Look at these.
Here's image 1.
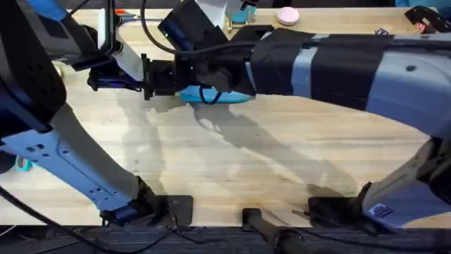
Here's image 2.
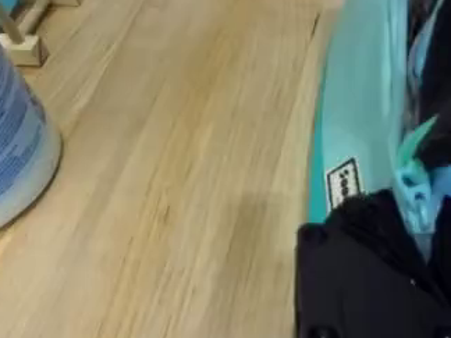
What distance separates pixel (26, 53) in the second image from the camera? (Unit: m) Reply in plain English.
As far as I can tell, pixel (26, 53) in the second image is 0.368 metres from the camera.
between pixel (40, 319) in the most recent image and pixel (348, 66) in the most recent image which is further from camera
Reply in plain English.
When pixel (40, 319) in the most recent image and pixel (348, 66) in the most recent image are compared by camera distance, the farther is pixel (40, 319) in the most recent image.
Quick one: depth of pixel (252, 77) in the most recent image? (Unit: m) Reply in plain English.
Pixel (252, 77) in the most recent image appears at a camera distance of 0.340 metres.
